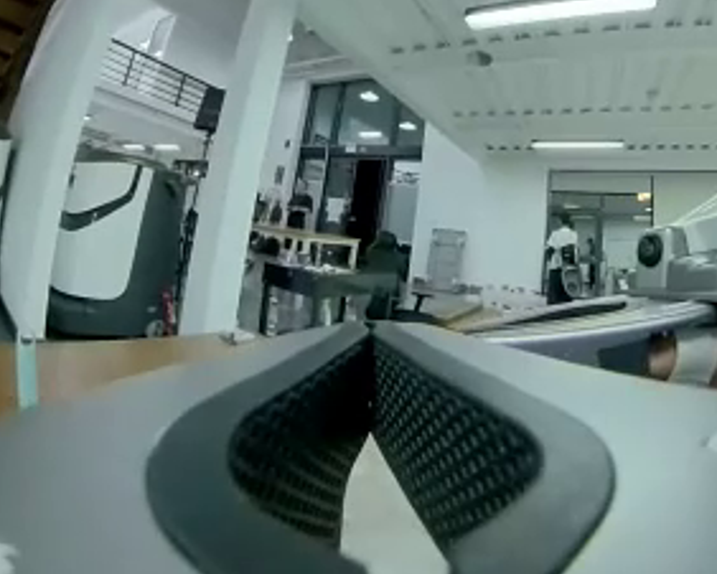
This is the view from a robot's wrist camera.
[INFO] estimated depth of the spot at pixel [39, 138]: 1.57 meters
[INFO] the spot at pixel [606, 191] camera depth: 5.38 meters
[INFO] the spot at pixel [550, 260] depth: 5.84 meters
